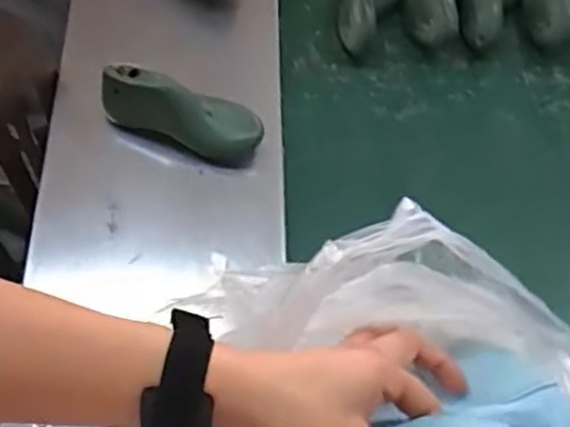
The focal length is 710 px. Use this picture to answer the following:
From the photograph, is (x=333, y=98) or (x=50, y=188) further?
(x=333, y=98)

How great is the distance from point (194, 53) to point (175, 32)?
0.125ft

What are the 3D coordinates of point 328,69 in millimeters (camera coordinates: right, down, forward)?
(47, -167, 816)

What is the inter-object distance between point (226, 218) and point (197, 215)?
0.098 feet

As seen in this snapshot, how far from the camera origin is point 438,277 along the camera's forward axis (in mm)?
431

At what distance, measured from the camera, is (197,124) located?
70.4 centimetres

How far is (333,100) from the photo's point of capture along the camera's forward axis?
0.795 m

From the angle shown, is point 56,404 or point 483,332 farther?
point 483,332

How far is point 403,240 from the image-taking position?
15.59 inches

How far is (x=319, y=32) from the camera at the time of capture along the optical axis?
0.850 meters

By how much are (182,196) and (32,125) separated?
327 mm

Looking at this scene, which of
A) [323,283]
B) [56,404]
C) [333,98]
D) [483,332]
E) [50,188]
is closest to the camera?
[56,404]

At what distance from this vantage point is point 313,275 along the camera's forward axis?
0.398 meters

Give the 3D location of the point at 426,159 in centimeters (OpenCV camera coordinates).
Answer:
(14.8, -6.0, 78.2)

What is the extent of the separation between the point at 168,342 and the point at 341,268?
0.343ft

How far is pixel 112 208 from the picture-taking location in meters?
0.685

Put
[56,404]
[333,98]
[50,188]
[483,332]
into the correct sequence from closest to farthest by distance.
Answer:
[56,404] < [483,332] < [50,188] < [333,98]

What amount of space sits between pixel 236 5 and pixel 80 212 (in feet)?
1.097

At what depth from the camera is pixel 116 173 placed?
711mm

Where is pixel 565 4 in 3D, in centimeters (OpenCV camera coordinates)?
(31.2, -23.8, 83.0)

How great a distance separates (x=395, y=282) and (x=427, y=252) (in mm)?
27

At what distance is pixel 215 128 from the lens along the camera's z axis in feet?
2.315

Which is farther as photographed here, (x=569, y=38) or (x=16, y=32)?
(x=569, y=38)
